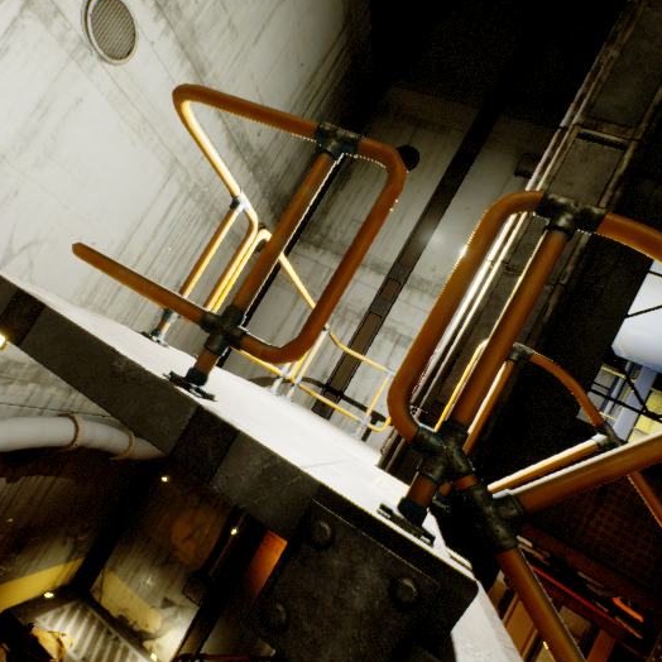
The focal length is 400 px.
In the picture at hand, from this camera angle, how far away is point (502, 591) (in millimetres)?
8529

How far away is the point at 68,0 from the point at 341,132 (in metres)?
5.57

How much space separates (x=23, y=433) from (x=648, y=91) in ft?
27.4

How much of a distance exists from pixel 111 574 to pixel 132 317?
722 cm

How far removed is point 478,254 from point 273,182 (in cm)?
979

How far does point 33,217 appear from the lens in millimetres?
5655

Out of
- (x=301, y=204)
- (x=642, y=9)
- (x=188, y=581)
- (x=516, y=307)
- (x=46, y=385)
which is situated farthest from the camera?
(x=188, y=581)

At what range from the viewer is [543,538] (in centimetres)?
375

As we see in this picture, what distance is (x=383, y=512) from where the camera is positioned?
52.8 inches

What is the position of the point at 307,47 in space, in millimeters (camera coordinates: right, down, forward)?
(-549, -6333, 9460)

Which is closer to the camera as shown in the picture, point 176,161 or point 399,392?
point 399,392

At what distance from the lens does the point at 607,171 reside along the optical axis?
385cm

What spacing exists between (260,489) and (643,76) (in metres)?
5.04

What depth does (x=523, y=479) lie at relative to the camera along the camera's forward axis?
2842 mm

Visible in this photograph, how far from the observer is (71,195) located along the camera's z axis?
6013 millimetres

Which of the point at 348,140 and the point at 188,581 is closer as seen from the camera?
the point at 348,140

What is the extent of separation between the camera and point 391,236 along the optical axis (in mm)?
11402

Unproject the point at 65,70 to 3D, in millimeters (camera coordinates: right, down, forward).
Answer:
(-3471, -3384, 5307)

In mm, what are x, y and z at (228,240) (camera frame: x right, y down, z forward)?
(-2514, -2170, 9840)

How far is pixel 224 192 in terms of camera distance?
901cm

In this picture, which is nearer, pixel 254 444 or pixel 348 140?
pixel 254 444

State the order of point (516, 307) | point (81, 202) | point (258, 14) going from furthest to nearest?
point (258, 14), point (81, 202), point (516, 307)

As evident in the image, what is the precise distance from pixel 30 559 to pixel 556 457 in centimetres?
1075
